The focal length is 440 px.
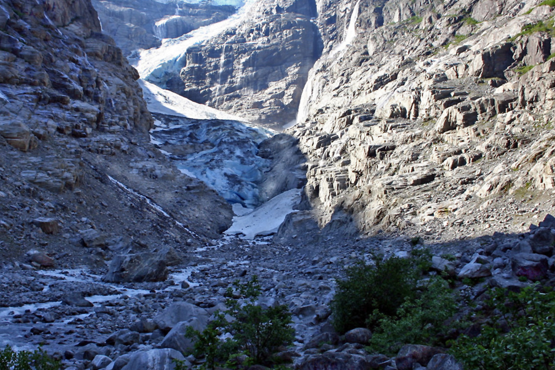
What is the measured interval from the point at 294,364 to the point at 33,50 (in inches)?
1694

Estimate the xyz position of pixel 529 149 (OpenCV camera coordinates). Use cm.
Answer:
(1385, -196, 2449)

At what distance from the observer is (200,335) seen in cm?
639

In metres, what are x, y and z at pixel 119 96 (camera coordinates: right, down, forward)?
(-19.44, -10.82, 52.37)

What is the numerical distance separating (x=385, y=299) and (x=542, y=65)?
106 feet

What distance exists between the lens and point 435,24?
224 feet

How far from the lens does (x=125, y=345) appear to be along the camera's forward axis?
366 inches

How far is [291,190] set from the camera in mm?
53504

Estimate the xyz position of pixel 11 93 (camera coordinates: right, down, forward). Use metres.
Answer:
(-21.70, -7.47, 34.44)

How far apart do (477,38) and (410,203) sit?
34.6 meters

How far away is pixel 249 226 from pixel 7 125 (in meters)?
24.7

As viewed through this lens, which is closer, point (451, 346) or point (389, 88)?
point (451, 346)

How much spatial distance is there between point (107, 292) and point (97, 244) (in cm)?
821

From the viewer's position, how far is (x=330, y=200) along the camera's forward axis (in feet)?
131

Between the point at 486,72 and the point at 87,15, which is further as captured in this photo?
the point at 87,15

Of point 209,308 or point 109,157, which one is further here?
point 109,157

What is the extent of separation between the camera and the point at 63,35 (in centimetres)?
4908

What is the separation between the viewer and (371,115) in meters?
51.3

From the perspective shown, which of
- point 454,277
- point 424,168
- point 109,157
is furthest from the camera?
point 109,157

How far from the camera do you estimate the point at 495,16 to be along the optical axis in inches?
2287

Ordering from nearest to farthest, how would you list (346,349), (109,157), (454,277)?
(346,349)
(454,277)
(109,157)

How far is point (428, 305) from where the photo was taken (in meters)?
8.48

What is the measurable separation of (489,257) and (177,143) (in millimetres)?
57749
